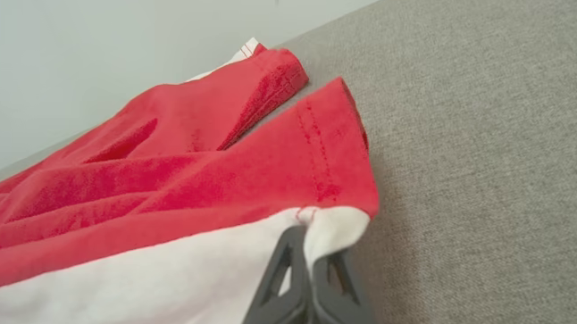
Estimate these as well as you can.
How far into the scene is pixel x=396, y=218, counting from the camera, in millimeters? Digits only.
160
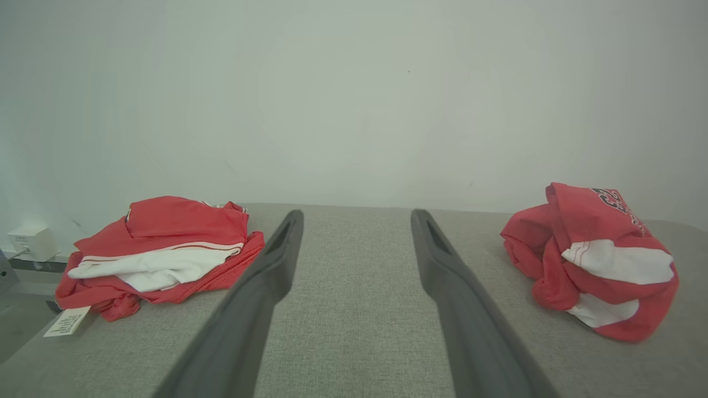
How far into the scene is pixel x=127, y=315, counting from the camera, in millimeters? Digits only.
264
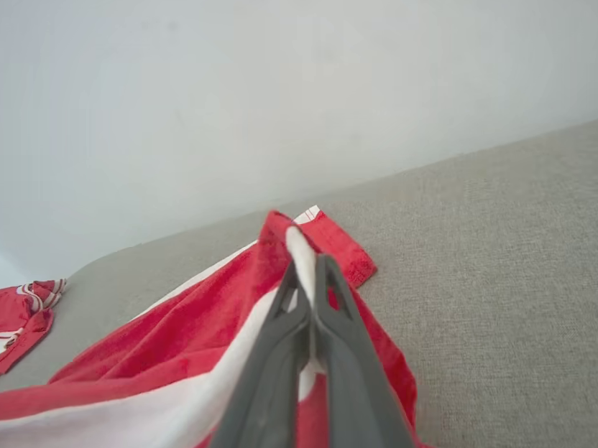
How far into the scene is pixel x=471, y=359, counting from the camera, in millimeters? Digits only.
186
